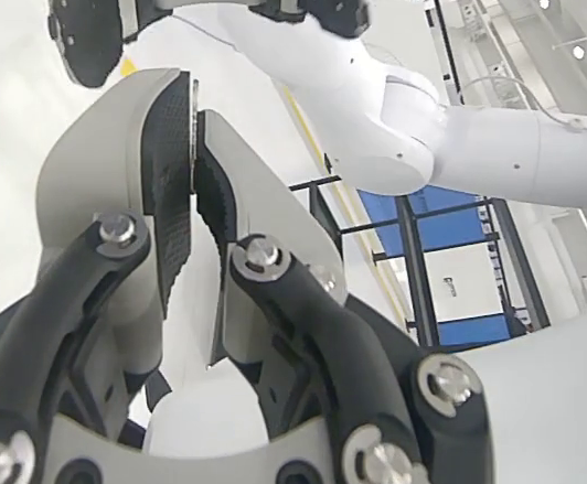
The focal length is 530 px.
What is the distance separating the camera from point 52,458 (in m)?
0.062

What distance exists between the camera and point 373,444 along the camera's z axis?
70 millimetres

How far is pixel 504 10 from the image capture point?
19.218 ft

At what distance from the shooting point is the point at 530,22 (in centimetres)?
577.2

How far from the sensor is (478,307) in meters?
4.571

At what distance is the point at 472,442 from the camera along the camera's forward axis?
8.4 centimetres

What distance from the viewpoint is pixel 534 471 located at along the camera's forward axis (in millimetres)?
404

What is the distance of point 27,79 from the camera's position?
0.360 m
